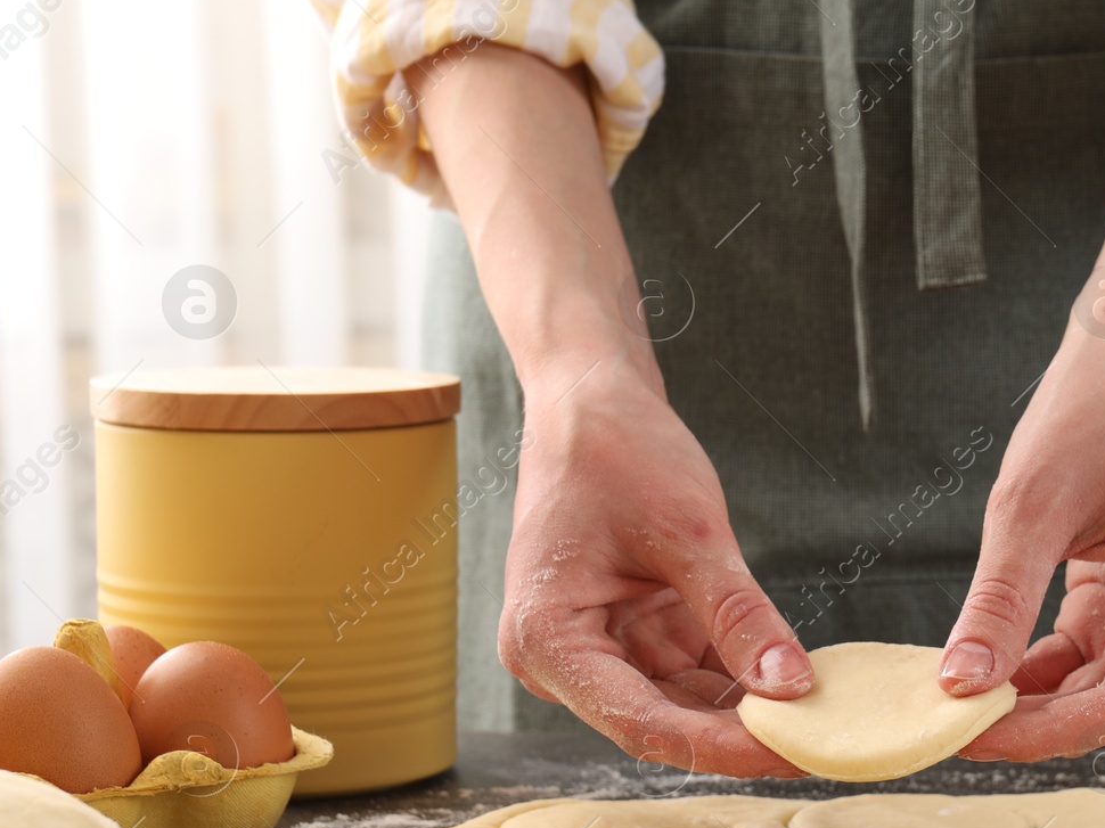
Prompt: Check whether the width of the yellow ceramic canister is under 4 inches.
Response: No

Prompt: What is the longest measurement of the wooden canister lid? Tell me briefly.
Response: My estimate is 5.1 inches.

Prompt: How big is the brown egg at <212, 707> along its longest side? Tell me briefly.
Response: It's 2.1 inches long.

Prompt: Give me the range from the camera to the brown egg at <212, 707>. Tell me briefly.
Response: I'd estimate 33.8 inches.

